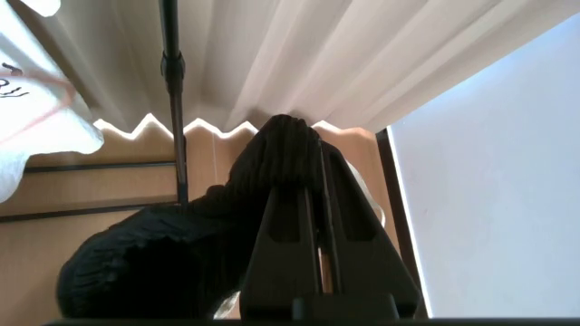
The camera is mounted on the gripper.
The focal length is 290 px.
Question: please estimate depth for point <362, 88>
I need it in cm.
Answer: 108.0 centimeters

Question: Find the depth of point <327, 108>. I need it in cm.
Answer: 123.4 centimeters

Question: If you measured from the camera, would point <383, 206> or point <508, 274> be closer?
Answer: point <508, 274>

Question: How far from the camera would you say point <548, 234> is? I need it in cm.
Answer: 86.0 centimeters

